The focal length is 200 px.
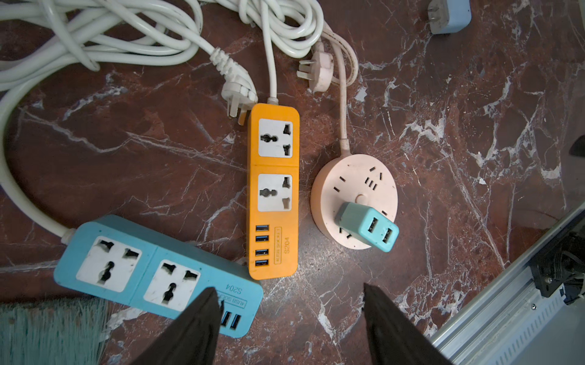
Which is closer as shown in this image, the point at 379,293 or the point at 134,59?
the point at 379,293

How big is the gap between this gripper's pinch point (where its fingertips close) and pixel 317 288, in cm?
16.8

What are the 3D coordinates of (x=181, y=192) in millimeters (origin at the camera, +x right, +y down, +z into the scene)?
(-109, 9, 203)

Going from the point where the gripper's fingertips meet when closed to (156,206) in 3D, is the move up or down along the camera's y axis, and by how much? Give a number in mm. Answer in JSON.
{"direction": "up", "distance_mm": 29}

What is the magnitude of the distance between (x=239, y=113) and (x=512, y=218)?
0.47 metres

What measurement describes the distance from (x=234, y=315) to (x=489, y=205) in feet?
1.34

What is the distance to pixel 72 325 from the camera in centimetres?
16.9

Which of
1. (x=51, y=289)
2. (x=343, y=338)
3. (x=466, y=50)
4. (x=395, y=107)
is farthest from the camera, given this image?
(x=466, y=50)

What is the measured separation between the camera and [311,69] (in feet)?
0.73

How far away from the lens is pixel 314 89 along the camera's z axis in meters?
0.23

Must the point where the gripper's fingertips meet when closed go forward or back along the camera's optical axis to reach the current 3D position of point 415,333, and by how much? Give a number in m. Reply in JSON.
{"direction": "back", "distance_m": 0.029}

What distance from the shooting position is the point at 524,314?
0.35 meters

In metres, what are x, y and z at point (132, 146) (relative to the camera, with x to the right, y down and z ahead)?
(-0.148, -0.031, 0.192)

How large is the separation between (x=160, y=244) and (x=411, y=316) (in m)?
0.33

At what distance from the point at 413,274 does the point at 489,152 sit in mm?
233

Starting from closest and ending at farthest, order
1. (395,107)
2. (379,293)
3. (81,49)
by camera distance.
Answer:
(379,293) < (81,49) < (395,107)

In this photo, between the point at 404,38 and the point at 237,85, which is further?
the point at 404,38

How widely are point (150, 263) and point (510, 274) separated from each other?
0.53 meters

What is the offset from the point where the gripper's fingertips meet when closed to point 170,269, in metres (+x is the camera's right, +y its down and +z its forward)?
(-0.105, 0.021, 0.082)

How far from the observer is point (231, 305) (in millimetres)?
187

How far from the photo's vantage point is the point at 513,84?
13.83 inches

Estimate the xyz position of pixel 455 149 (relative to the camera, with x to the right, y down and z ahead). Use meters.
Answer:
(0.250, -0.046, 0.311)

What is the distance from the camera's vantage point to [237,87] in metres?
0.19

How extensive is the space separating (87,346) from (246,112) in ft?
0.78

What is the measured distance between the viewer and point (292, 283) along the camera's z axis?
0.24 meters

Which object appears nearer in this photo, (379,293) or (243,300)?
(379,293)

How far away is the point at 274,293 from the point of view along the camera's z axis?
0.23 m
